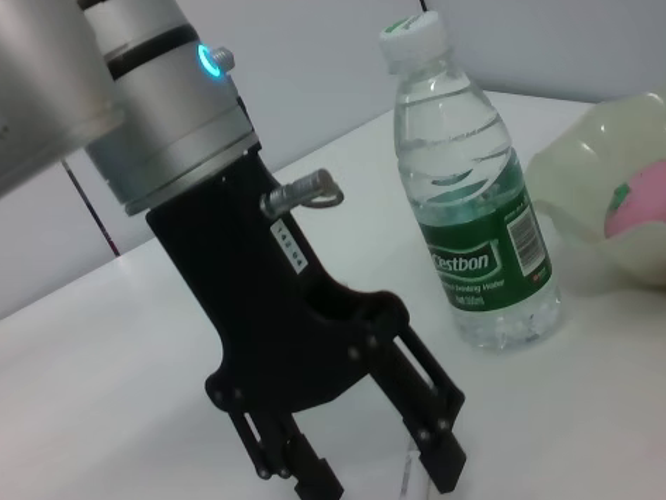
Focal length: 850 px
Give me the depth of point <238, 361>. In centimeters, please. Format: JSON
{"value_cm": 32.2}

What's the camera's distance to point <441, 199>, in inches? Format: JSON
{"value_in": 16.5}

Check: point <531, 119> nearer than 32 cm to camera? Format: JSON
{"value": false}

